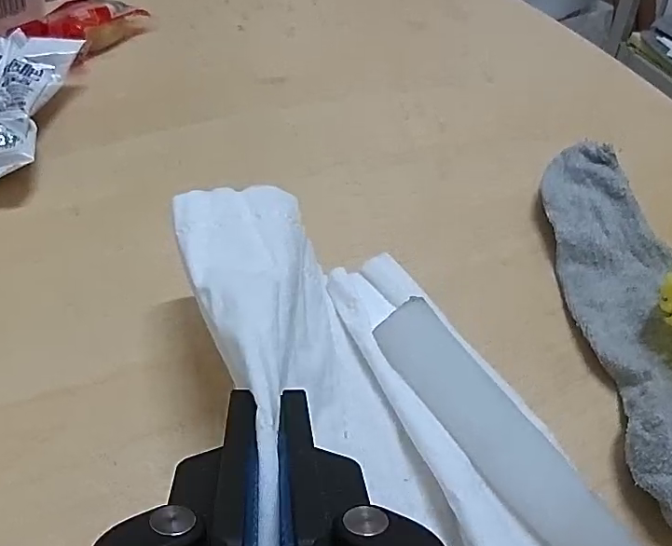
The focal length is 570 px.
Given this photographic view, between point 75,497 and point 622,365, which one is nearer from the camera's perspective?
point 75,497

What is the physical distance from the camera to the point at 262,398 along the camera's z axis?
12.5 cm

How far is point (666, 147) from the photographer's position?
0.32m

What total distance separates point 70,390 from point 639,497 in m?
0.18

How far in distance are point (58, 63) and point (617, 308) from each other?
0.28m

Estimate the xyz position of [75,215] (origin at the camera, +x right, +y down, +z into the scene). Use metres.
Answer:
(-0.103, -0.023, 0.210)

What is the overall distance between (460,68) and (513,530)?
0.29 meters

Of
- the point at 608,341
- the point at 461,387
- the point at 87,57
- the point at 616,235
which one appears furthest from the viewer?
the point at 87,57

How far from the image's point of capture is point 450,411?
0.531 feet

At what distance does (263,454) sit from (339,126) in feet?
0.65

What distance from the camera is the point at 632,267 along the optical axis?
0.714 ft

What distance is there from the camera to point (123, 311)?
0.18m

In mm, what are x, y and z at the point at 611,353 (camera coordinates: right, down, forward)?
(99, 29, 187)

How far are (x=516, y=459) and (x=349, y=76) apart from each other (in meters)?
0.24

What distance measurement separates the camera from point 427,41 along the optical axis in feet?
1.22

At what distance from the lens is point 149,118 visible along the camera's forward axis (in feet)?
0.86

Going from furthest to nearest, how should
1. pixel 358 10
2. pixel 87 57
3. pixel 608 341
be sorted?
pixel 358 10 → pixel 87 57 → pixel 608 341

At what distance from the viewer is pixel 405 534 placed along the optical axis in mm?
79

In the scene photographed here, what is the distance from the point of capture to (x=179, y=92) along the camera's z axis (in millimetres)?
284

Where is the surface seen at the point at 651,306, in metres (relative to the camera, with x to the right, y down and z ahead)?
(0.127, 0.014, 0.206)

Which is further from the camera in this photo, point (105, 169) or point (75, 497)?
point (105, 169)

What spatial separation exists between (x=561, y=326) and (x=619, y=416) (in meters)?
0.04

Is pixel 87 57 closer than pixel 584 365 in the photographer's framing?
No
